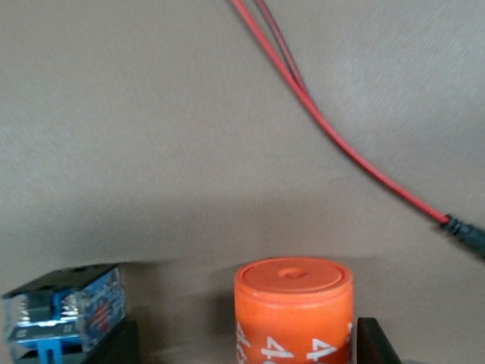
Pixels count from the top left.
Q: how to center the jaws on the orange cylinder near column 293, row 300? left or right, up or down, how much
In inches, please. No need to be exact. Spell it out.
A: one inch to the right, one inch up
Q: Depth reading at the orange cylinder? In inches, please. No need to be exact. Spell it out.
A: five inches
